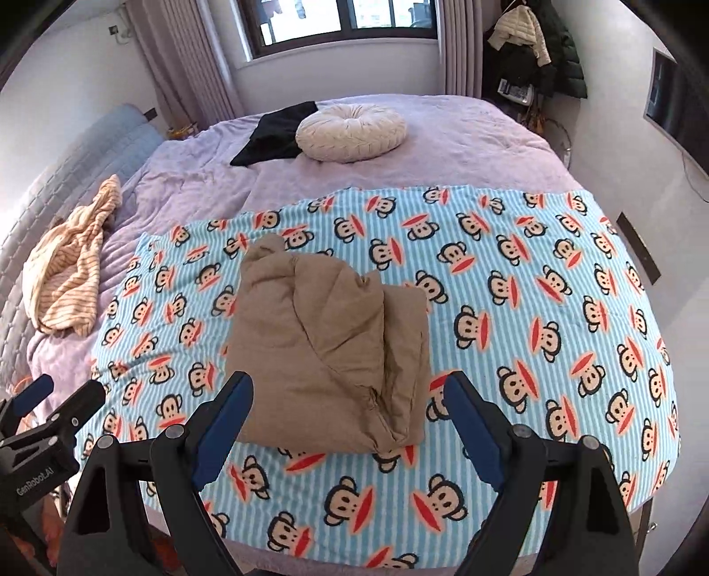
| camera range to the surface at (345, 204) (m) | 0.631 |
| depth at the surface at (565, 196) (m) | 0.536 |
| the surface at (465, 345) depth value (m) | 0.418 |
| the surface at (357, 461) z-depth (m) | 0.344 |
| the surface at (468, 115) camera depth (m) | 0.892 |
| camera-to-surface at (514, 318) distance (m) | 0.427 |
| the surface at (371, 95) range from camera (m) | 1.138 |
